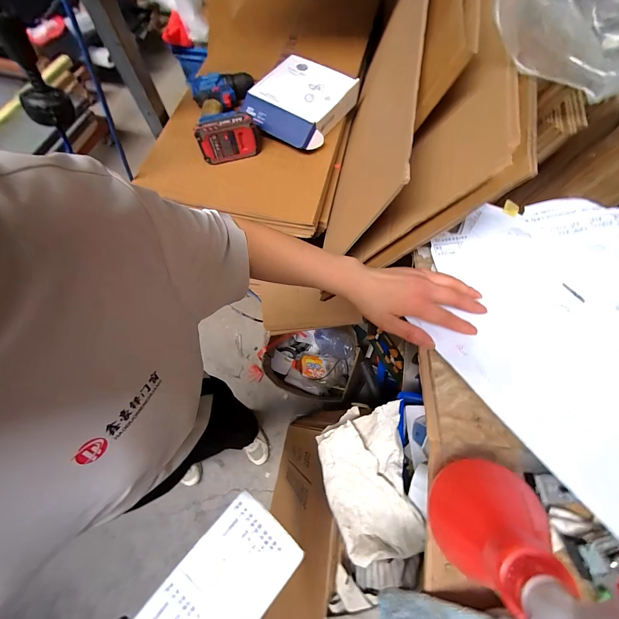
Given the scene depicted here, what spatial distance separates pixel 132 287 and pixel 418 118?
41.3 centimetres

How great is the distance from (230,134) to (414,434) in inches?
26.16

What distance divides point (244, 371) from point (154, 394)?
117.3cm

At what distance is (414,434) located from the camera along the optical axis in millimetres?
476

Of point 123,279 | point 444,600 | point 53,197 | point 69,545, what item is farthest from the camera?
point 69,545

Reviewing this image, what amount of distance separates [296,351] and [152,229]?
1147 millimetres

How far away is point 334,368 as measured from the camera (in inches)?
46.15

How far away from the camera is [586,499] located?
292mm

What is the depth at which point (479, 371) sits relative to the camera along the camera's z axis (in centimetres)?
34.8

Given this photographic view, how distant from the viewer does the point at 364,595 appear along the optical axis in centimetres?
39.1

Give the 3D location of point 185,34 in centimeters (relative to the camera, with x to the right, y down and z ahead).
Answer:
(-64.5, -143.8, 155.8)

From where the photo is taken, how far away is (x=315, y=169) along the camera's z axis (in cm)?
67.6

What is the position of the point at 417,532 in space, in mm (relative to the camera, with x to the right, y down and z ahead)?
(141, 293, 393)

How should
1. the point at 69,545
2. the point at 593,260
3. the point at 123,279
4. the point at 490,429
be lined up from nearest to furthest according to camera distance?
the point at 123,279, the point at 490,429, the point at 593,260, the point at 69,545

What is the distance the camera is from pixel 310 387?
46.16 inches

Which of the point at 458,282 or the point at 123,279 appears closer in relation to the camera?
the point at 123,279

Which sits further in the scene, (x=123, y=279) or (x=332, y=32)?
(x=332, y=32)

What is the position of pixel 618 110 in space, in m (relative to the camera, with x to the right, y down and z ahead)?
(0.403, -0.260, 0.389)

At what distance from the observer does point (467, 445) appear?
0.32 m

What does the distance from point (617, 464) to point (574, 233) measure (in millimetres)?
293

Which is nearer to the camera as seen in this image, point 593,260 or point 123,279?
point 123,279

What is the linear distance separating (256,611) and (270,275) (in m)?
0.39

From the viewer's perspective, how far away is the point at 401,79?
2.662 ft
